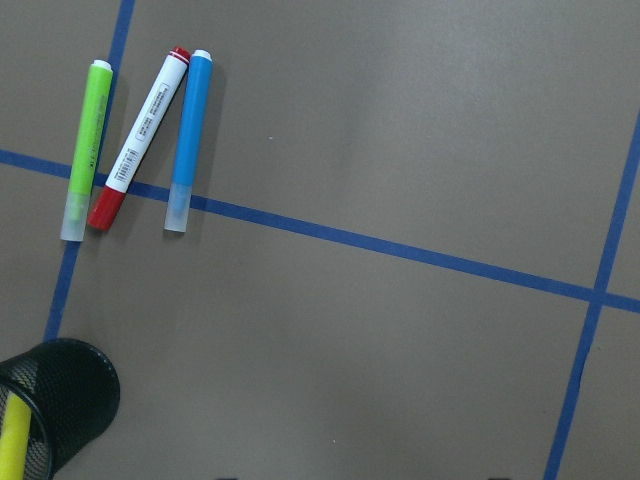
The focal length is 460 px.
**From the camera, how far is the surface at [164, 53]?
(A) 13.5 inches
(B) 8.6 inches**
A

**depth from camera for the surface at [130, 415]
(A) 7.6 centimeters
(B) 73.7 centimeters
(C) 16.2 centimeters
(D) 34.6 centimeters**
D

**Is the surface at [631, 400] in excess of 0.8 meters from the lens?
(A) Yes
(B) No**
B

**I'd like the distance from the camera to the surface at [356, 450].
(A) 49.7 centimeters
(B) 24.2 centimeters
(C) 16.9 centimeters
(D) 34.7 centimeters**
D

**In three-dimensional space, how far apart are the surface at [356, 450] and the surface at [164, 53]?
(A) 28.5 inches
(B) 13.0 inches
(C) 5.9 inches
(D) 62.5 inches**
B

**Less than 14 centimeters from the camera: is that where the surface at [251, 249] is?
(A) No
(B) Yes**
A

